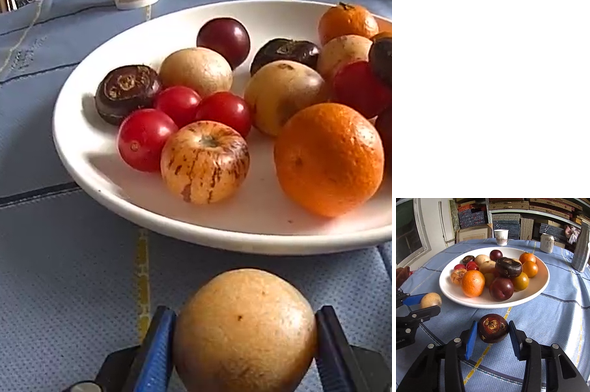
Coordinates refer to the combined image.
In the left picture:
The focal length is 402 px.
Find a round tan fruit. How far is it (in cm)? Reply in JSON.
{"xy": [245, 342], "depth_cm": 10.2}
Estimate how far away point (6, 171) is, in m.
0.225
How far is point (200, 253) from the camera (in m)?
0.179
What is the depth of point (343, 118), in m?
0.150
